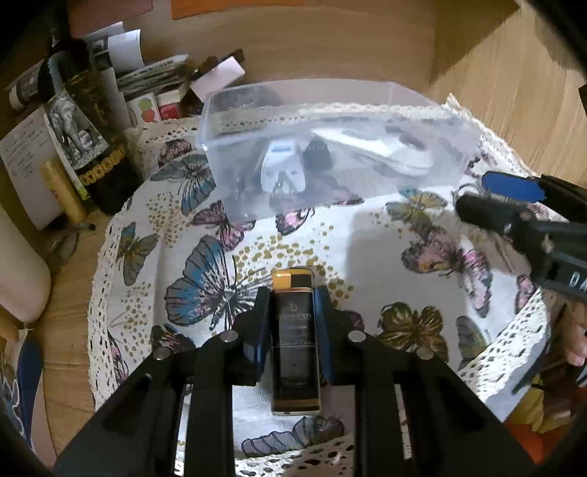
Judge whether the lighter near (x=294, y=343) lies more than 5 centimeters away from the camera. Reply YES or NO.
YES
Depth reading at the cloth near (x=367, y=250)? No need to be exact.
approx. 15 centimeters
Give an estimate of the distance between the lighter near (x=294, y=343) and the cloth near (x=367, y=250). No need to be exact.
approx. 9 centimeters
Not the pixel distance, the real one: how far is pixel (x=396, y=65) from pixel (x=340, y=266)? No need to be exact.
approx. 46 centimeters
